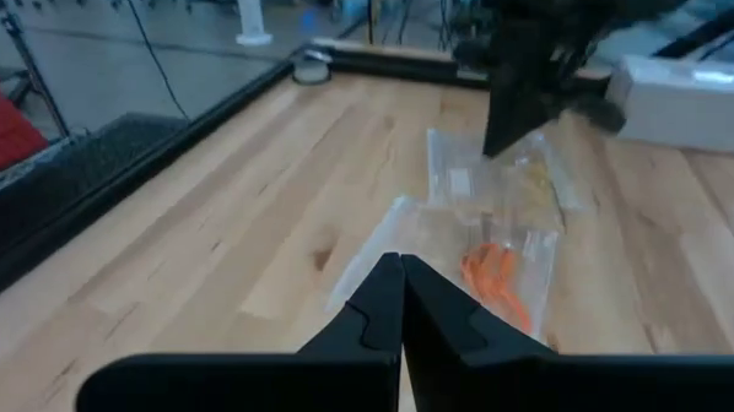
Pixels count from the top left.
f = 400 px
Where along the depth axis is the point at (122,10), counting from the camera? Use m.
4.170
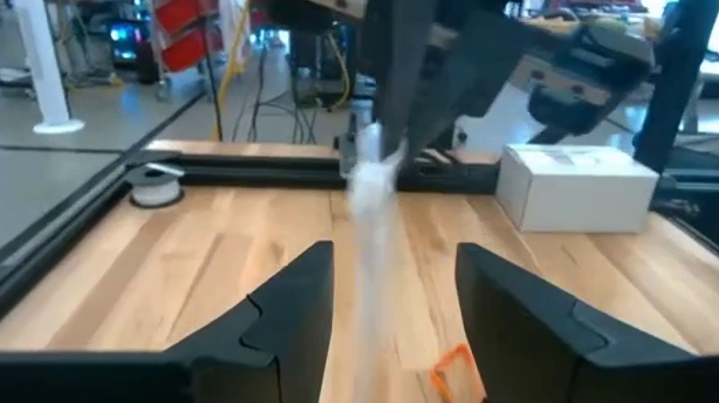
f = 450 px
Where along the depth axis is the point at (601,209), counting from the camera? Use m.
0.538
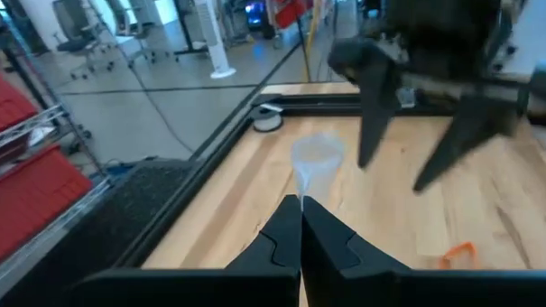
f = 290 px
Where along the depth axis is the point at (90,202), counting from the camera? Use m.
1.131
